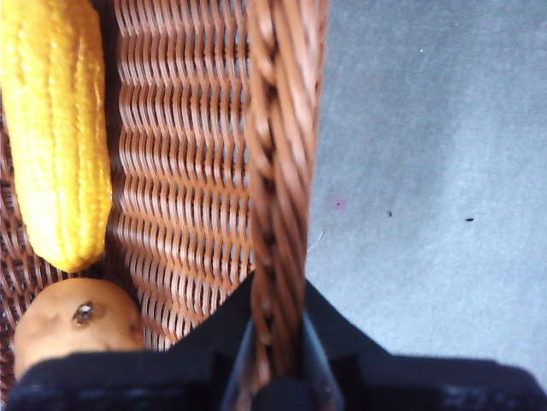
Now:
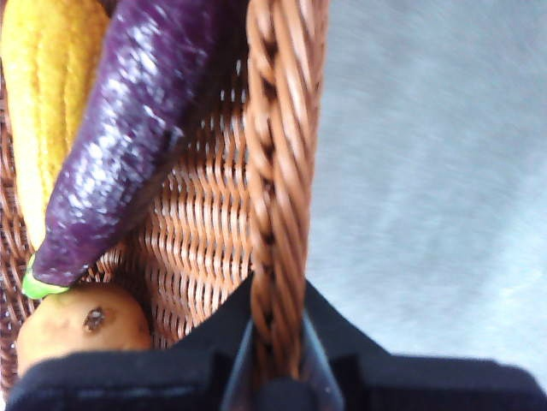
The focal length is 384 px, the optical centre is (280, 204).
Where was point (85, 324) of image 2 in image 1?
moved
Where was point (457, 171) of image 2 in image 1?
hidden
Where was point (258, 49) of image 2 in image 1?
moved
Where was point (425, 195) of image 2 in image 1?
hidden
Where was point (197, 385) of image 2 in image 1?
on the gripper
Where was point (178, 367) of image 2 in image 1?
on the gripper
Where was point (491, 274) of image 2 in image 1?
hidden
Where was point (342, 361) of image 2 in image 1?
on the gripper
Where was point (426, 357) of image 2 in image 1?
on the gripper
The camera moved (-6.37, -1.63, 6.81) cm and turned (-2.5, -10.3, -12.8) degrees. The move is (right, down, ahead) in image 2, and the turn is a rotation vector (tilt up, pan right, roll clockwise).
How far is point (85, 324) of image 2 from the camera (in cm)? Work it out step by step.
Same point in image 1: it moved, so can't triangulate
Depth ≈ 17.7 cm
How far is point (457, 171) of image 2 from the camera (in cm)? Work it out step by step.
Same point in image 1: hidden, so can't triangulate
Depth ≈ 22.1 cm
